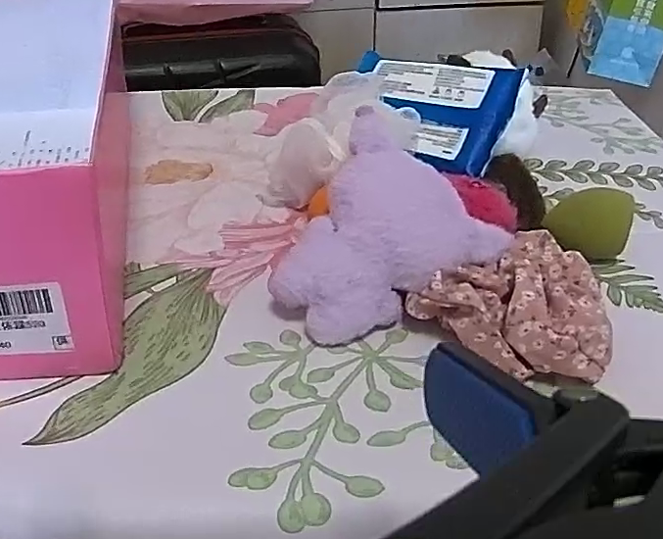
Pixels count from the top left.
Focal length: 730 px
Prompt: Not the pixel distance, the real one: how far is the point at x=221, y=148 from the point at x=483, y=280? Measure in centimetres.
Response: Approximately 22.8 cm

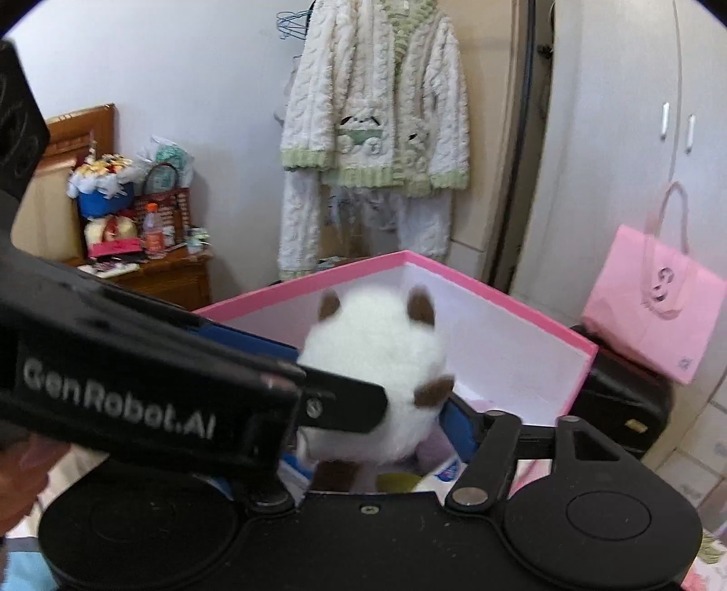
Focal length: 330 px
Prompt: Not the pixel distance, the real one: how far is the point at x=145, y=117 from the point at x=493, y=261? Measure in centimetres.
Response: Approximately 125.7 cm

